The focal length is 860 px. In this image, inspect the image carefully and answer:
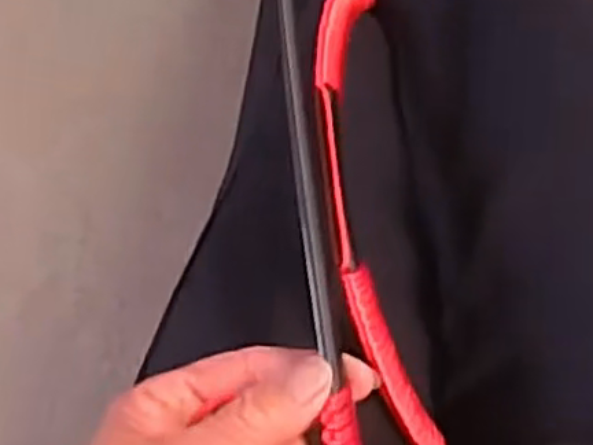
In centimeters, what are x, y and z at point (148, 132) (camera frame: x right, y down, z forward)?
(-13.6, -8.5, 83.3)

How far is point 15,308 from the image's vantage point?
83.2 cm

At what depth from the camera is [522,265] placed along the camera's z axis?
370 mm

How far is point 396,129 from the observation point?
411 mm

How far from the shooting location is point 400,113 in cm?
41.1

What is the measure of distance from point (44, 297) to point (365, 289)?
55.5 cm

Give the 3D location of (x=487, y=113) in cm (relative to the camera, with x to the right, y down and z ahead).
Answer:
(8.4, -4.8, 37.1)

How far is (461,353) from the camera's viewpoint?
38.2 centimetres

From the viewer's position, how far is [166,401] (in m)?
0.31

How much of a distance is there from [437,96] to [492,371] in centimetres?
12.5

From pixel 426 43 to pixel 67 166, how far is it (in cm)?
51.0

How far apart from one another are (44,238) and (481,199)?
554 millimetres

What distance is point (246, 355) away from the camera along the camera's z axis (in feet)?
1.06

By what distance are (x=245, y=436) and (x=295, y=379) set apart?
0.03 metres

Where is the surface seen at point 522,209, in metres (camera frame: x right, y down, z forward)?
(0.099, -0.006, 0.370)

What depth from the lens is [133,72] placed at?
82.8 cm

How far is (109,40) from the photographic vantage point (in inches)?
32.63

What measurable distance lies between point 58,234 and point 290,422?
1.928 feet
